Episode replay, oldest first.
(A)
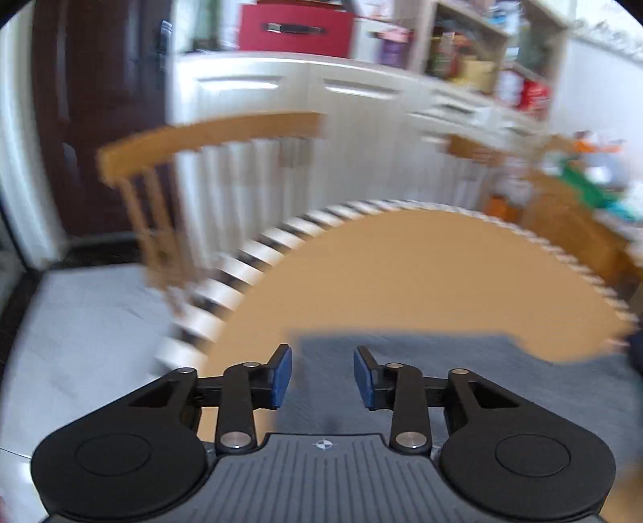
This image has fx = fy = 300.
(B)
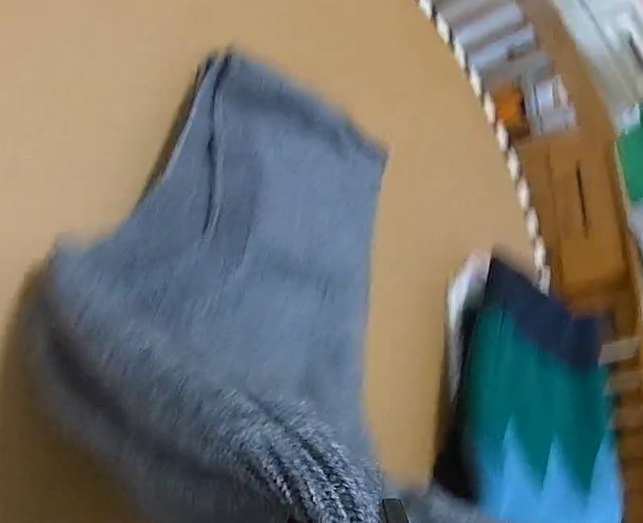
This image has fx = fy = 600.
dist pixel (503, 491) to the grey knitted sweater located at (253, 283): 282 mm
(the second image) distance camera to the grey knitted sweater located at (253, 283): 353 mm
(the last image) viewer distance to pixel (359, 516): 111 mm
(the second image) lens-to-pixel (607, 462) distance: 574 mm
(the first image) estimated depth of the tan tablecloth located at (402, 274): 383 mm
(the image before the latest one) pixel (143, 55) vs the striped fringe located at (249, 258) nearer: The striped fringe located at (249, 258)
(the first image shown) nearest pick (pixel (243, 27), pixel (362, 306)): Pixel (362, 306)
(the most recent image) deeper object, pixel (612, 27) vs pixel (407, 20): Pixel (612, 27)
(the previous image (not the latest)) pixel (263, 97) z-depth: 839 mm
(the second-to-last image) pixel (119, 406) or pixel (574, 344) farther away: Pixel (574, 344)
